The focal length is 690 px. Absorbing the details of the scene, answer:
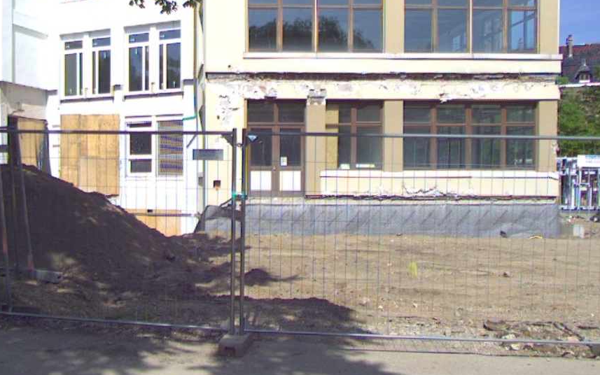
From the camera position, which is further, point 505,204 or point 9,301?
point 505,204

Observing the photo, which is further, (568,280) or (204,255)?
(204,255)

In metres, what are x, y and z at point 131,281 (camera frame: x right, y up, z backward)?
(-2.67, -1.44, -10.72)

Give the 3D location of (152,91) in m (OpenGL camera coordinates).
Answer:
(-6.90, 4.35, -32.01)

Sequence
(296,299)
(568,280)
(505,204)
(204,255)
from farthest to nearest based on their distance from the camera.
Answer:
1. (505,204)
2. (204,255)
3. (568,280)
4. (296,299)

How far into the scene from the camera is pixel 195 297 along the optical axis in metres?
8.97

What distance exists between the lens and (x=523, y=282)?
12188mm

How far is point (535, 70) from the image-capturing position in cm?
2772

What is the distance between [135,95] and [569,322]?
88.0 feet

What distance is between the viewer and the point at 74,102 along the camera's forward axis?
33.4 m

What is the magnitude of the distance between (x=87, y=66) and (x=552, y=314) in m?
28.2

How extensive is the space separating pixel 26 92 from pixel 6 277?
26441mm

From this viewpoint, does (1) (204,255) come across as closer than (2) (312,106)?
Yes

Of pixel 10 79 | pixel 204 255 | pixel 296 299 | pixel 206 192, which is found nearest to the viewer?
pixel 296 299

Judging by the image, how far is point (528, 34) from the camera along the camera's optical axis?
29675 millimetres

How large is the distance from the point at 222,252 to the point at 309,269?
3.37m

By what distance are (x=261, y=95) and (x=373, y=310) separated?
692 inches

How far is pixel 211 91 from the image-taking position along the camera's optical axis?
2531 cm

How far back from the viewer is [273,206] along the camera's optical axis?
25853 millimetres

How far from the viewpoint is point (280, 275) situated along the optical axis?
12673 mm

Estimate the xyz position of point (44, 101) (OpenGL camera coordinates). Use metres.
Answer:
(-12.93, 4.23, -33.67)

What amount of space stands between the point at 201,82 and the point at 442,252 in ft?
47.2

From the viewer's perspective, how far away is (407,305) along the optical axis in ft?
29.7
